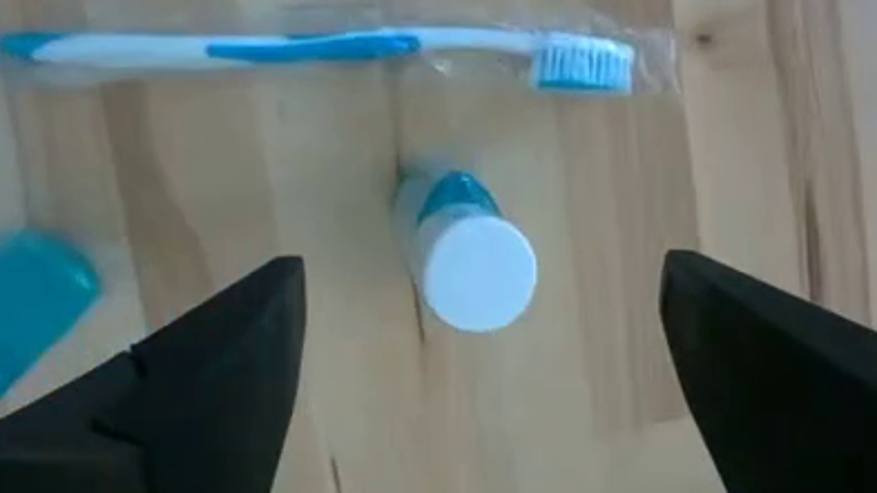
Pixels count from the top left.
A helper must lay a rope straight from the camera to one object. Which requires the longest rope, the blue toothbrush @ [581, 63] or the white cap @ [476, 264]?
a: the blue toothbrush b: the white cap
a

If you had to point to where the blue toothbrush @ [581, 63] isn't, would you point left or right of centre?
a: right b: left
b

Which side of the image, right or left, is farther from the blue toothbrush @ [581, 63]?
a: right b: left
b

